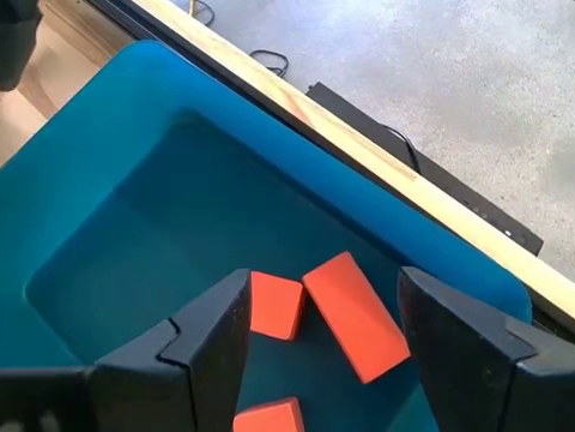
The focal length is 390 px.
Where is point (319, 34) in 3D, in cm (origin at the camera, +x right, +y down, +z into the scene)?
(11.3, -64.3, 137.4)

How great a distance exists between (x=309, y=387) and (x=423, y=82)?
1244 mm

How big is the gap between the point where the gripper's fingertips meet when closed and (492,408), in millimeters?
52

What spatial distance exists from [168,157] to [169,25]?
0.115 m

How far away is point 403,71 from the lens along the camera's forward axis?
1281mm

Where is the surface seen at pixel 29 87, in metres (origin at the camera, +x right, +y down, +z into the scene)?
(-0.212, -0.105, 0.317)

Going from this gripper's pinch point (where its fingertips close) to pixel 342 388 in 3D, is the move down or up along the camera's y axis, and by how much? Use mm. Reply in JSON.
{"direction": "down", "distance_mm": 77}

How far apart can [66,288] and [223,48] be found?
0.203 metres

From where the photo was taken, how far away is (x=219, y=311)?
0.257 ft

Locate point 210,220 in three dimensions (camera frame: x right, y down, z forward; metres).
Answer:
(-0.051, 0.003, 0.259)

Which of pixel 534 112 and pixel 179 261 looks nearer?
pixel 179 261

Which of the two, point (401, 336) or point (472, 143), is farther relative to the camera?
point (472, 143)

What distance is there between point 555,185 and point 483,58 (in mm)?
478

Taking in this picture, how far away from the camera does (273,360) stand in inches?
8.83

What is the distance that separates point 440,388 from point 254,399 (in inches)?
6.35

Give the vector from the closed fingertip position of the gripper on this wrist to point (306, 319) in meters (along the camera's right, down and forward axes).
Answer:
(0.000, 0.042, 0.121)

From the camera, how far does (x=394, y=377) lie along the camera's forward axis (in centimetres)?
21.3

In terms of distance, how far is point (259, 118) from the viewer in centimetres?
22.5

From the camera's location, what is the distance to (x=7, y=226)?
0.239m

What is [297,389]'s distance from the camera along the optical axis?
21.8 cm

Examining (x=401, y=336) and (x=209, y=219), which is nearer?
(x=401, y=336)

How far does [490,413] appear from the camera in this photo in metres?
0.064

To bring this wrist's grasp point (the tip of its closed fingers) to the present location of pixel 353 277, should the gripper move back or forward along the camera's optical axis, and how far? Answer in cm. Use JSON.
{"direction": "forward", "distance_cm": 9.4}

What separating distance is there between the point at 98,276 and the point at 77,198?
2.19 inches

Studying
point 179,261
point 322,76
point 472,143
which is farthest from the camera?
point 322,76

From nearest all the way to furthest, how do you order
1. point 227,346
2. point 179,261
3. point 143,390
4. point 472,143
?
1. point 143,390
2. point 227,346
3. point 179,261
4. point 472,143

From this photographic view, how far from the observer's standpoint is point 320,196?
0.813 ft
